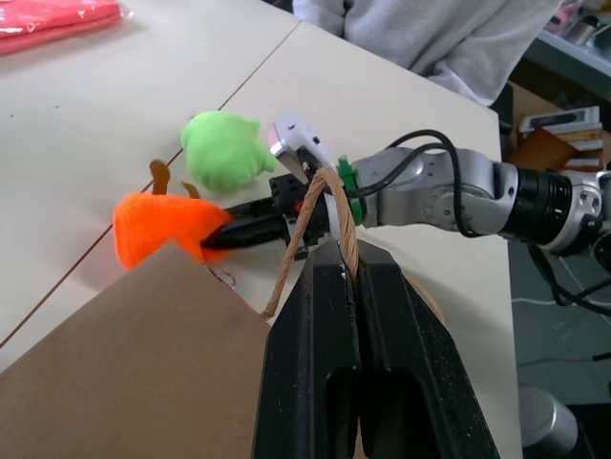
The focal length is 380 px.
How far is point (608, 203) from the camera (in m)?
0.280
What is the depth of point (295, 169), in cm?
28.0
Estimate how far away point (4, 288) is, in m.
0.261
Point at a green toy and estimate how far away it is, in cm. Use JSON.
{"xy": [227, 155], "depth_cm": 33.9}
